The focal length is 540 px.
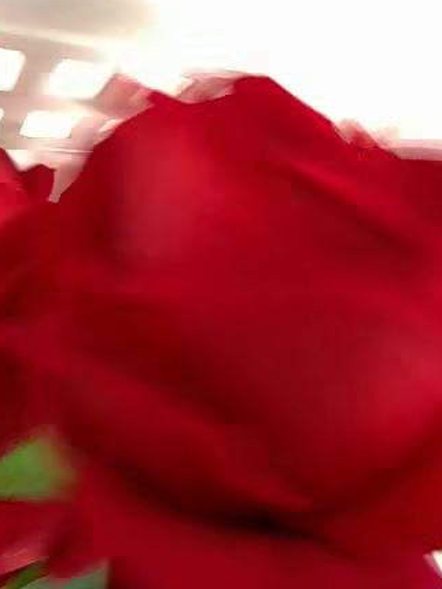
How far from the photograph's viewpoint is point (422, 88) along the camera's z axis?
184 mm

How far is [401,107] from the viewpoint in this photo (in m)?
0.195

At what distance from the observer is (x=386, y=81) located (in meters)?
0.178

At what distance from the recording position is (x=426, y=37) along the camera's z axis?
0.163 metres

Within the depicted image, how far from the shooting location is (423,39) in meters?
0.162
